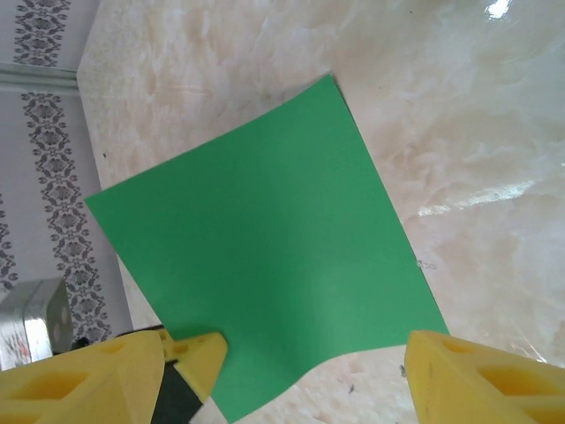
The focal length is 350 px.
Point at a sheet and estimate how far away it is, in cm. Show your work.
Pixel: (265, 256)
Edges: (160, 320), (390, 202)
Size in pixels = sqrt((390 - 160)^2 + (320 - 202)^2) = 259 px
True size ≈ 16.7 cm
Distance from the camera = focal length * true size / size in pixels = 350 * 16.7 / 259 = 22.6 cm
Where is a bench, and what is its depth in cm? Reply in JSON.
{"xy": [459, 115], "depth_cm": 18.8}
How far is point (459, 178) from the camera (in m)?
0.193
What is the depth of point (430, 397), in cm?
7.9
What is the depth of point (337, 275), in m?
0.256
